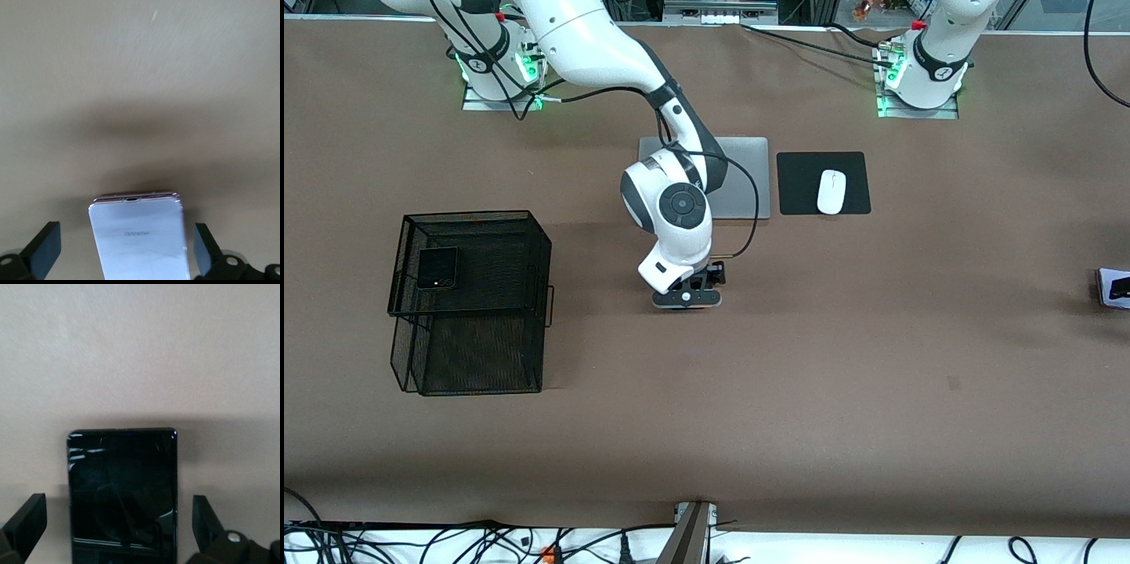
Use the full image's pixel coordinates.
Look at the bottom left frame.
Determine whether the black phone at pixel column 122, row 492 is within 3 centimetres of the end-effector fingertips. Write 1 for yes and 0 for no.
1
